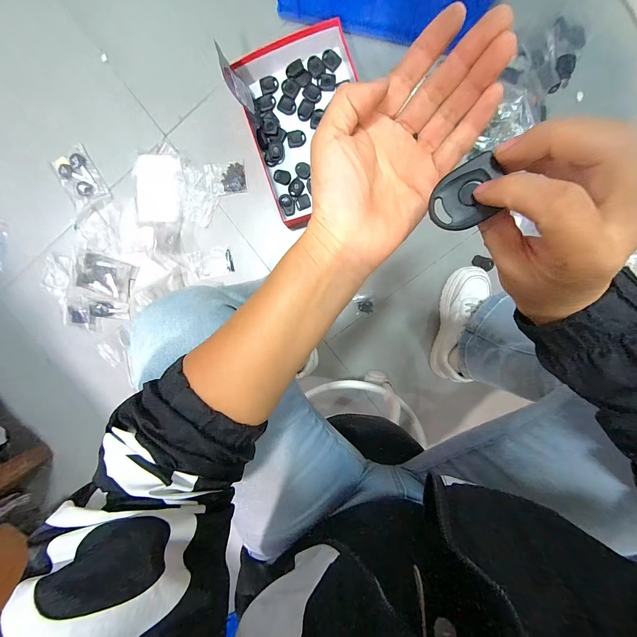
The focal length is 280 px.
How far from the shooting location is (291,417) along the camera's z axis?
0.29 metres

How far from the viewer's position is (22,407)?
0.77 m

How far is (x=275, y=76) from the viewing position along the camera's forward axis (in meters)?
0.59

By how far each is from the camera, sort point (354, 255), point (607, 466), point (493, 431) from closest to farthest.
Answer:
1. point (354, 255)
2. point (607, 466)
3. point (493, 431)

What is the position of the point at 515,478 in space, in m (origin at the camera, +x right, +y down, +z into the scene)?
(0.212, 0.172, 0.301)

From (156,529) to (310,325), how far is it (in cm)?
13.5

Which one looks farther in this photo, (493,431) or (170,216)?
(170,216)

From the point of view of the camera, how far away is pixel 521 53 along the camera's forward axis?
534 millimetres

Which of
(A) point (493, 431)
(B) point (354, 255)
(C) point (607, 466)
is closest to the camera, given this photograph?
(B) point (354, 255)

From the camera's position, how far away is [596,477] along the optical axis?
9.92 inches

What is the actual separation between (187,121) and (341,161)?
0.66 meters

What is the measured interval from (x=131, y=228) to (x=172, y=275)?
0.14 metres

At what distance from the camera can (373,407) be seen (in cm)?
67.8

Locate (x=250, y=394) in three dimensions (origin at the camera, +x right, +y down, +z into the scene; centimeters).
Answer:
(-4.3, 4.8, 17.7)

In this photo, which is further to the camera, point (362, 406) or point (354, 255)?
point (362, 406)

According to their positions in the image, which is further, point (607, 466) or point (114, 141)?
point (114, 141)

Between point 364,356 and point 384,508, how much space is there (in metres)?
0.38

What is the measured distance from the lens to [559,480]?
0.886 feet

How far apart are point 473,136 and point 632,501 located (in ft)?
1.05

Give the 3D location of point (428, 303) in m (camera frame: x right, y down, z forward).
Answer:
(0.254, -0.034, 0.643)

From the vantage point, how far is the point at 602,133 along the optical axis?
108 mm

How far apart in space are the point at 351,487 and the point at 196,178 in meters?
0.68

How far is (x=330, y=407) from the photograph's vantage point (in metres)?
0.69
